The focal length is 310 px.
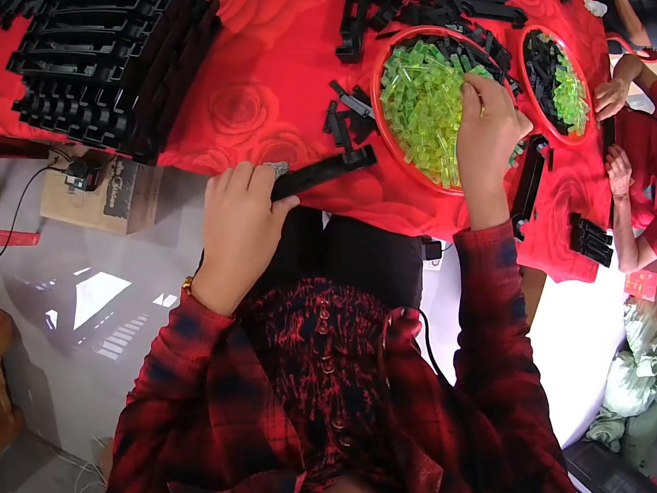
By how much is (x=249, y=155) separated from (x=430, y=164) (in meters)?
0.229

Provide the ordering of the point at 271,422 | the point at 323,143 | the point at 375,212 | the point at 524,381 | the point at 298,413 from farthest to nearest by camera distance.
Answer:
1. the point at 375,212
2. the point at 323,143
3. the point at 524,381
4. the point at 298,413
5. the point at 271,422

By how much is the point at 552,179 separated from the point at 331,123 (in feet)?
1.455

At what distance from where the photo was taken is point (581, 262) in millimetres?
528

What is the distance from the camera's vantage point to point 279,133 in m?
0.359

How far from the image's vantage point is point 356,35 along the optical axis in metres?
0.338

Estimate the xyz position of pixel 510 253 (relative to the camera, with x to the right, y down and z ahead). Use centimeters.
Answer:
(20.7, 0.8, 30.3)

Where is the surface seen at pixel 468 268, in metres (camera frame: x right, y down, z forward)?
(0.171, 0.027, 0.345)

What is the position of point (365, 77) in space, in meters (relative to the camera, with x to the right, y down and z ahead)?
(0.051, -0.229, 0.367)

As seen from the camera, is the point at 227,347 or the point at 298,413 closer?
the point at 298,413

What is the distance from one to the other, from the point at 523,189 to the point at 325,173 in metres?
0.341

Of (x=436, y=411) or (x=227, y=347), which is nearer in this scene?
(x=436, y=411)

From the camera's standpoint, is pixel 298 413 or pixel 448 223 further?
pixel 448 223

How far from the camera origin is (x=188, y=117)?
0.334 metres

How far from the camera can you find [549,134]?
441 mm

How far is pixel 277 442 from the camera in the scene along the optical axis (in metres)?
0.185

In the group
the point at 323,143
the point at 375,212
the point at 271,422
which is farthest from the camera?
the point at 375,212

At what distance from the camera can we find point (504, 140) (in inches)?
10.15

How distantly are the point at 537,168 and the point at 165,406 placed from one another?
0.625 meters

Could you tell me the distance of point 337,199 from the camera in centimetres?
40.0

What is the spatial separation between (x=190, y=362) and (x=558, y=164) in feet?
2.256

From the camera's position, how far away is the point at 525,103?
0.428 meters

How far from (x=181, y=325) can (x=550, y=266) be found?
2.126 ft
